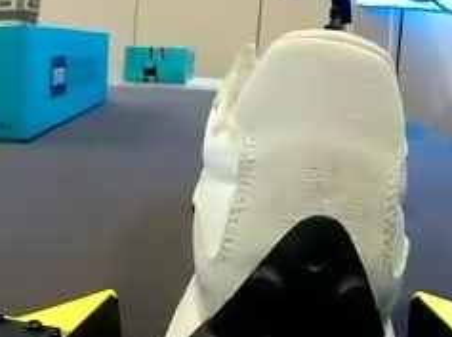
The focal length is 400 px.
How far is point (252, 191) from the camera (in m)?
0.10
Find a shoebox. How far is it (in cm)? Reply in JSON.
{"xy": [145, 61], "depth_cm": 170.7}
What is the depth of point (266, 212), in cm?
9.9
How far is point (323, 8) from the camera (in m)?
2.22
